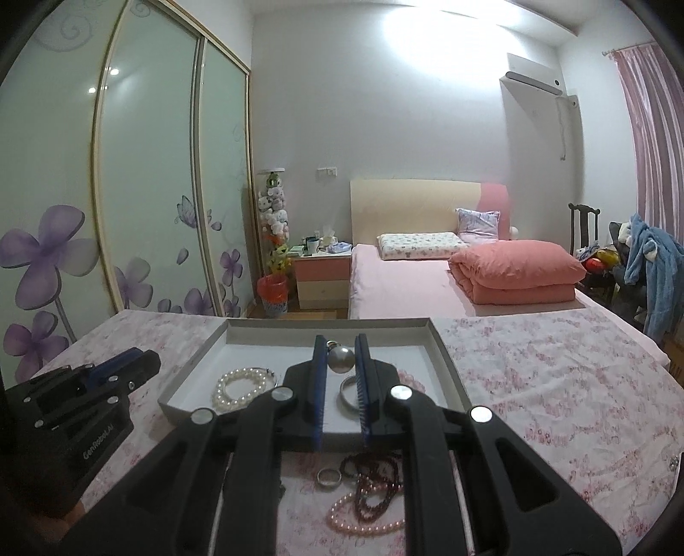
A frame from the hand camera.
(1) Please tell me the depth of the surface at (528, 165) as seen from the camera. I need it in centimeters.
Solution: The depth is 195.7 cm.
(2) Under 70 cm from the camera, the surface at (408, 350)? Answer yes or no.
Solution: yes
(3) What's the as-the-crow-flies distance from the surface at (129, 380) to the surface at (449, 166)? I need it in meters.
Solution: Around 2.478 m.
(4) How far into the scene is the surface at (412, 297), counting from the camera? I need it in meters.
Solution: Estimated at 1.272 m.
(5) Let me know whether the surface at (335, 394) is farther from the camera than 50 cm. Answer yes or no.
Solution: no
